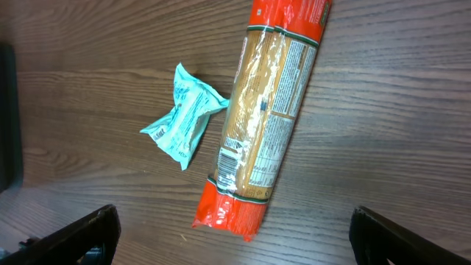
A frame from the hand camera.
If you measured the white barcode label with a tape, what would you get along its longest side? 4.5 cm
How far should the jaws open to grab the white barcode label? 2.2 cm
Tell me the distance from the viewpoint to the white barcode label. 26.4 cm
